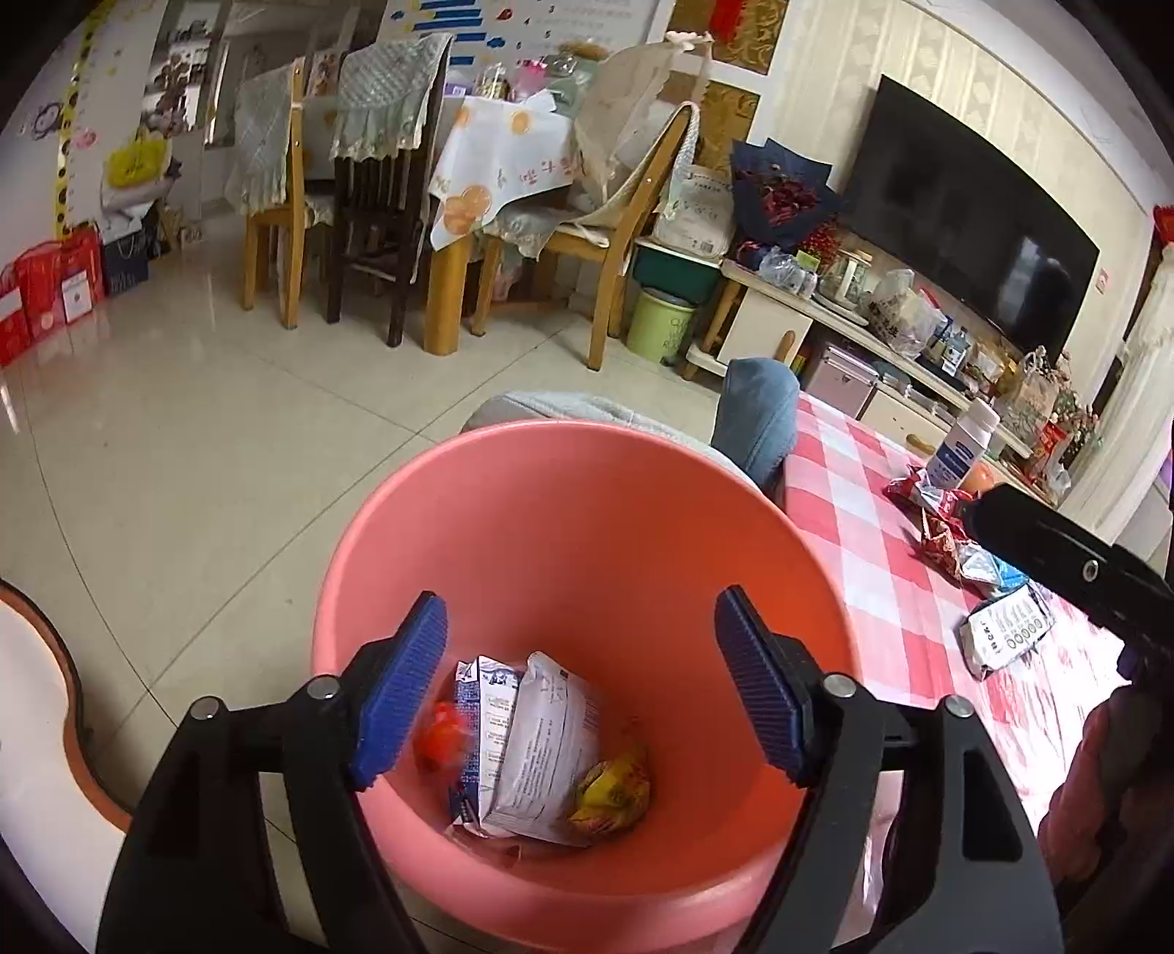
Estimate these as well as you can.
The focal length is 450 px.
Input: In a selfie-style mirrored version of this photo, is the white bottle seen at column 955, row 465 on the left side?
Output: yes
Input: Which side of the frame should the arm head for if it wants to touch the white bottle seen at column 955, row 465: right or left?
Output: right
